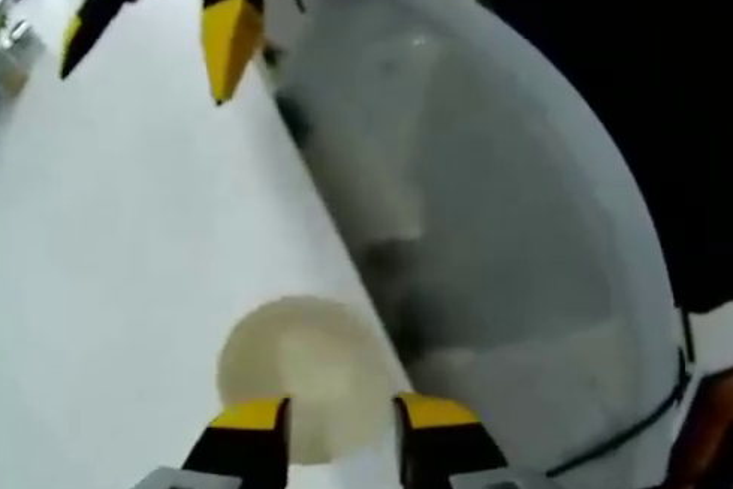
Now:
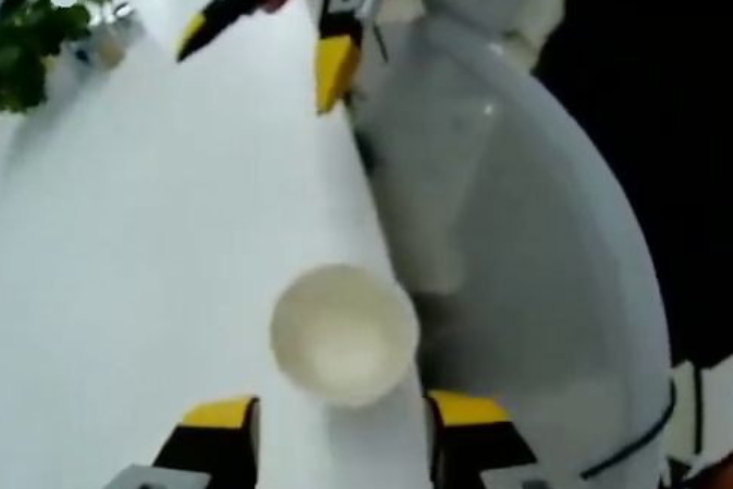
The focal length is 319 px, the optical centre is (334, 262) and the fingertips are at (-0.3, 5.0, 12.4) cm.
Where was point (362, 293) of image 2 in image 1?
[319, 318]
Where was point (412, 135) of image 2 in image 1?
[341, 86]
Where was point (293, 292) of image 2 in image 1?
[246, 323]
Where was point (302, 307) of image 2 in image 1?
[260, 335]
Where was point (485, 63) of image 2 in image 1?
out of view
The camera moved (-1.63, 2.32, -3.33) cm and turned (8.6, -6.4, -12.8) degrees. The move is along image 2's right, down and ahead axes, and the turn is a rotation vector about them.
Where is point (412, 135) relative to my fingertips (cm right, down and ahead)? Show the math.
Match in image 1: (341, 86)
Lens distortion: too large to triangulate
Depth by eye ≈ 27.9 cm
Right of the camera ≈ 7.4 cm
Down from the camera ≈ -12.1 cm
From the fingertips = (right, down, depth) - fingertips = (7.4, -12.1, 27.9) - (-0.3, 5.0, 12.4) = (7.7, -17.1, 15.5) cm
If I closed now, would that point be between the fingertips? no
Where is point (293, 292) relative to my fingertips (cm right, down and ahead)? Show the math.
Match in image 1: (246, 323)
Lens distortion: small
Without the rotation = (246, 323) rotated by (-8.6, 6.4, 12.8) degrees = (264, 354)
Disparity in y = 354 - 292 = 62 px
Pixels from centre = 354 - 262 = 92 px
Depth = (focal length × move down - pixels from centre × move ahead) / disparity = (319 × 2.32 - 92 × (-3.33)) / 62 = (740.08 - (-306.36)) / 62 = 1046.44 / 62 = 16.9 cm
Right of the camera = (x - centre x) × depth / focal length = (293 - 334) × 16.9 / 319 = -2.2 cm
Down from the camera = (y - centre y) × depth / focal length = (292 - 262) × 16.9 / 319 = 1.6 cm
From the fingertips = (right, down, depth) - fingertips = (-2.2, 1.6, 16.9) - (-0.3, 5.0, 12.4) = (-1.9, -3.4, 4.5) cm
If I closed now, would that point be between the fingertips? no
